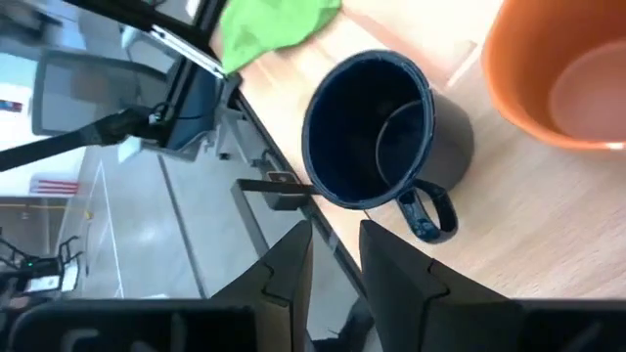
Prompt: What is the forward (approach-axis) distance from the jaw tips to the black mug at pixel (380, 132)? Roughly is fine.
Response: 180mm

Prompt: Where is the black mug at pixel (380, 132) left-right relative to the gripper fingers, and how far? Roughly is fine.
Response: right by 51mm

